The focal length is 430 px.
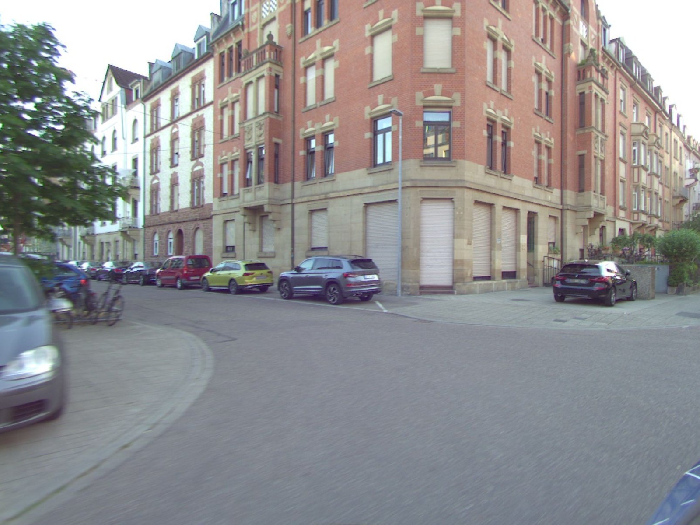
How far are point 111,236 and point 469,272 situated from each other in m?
37.3

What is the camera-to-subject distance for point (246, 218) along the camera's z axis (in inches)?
970

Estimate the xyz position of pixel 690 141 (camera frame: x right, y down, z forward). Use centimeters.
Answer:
(3995, -1367, 5086)

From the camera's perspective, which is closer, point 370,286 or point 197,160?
point 370,286

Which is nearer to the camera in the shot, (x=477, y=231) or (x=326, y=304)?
(x=326, y=304)

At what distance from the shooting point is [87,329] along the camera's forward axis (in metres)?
9.14

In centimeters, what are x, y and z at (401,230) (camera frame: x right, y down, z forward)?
(206, -123, 1738)

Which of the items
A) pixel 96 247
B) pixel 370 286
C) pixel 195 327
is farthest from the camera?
pixel 96 247

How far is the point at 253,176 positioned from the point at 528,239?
14627 mm

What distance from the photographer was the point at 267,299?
1706 centimetres

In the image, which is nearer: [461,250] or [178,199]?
[461,250]

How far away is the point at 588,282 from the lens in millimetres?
14000

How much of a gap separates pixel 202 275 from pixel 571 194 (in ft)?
67.5

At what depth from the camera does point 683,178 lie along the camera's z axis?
162 feet

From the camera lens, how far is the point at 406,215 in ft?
57.7

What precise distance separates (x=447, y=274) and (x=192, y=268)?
13.3 metres

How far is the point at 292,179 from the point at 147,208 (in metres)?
19.7

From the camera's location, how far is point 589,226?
26861 millimetres

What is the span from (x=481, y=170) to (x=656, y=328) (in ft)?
32.9

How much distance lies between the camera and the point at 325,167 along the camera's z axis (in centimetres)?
2140

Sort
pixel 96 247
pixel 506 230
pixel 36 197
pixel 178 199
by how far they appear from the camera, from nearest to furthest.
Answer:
1. pixel 36 197
2. pixel 506 230
3. pixel 178 199
4. pixel 96 247

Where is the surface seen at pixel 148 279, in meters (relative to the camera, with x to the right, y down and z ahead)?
(-12.27, 1.02, 26.49)

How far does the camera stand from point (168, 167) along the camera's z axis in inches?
1321
